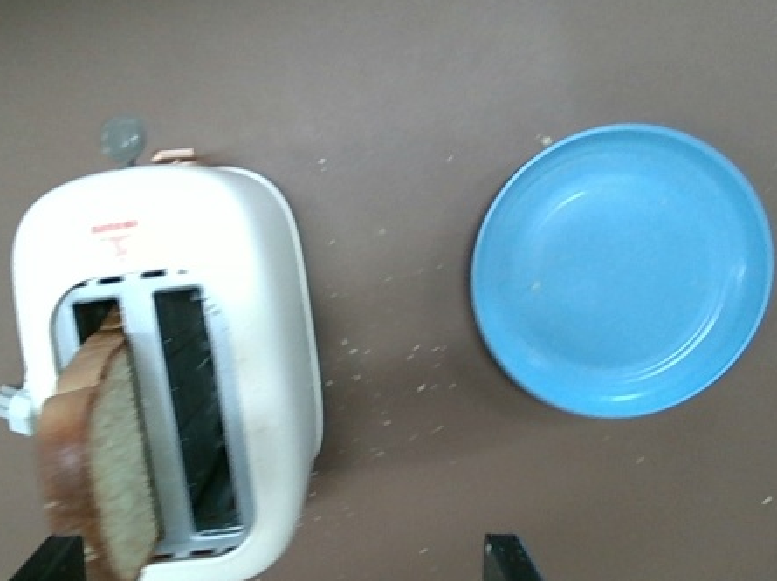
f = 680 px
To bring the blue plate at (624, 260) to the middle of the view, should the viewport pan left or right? Right
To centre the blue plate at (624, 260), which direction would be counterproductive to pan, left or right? Left
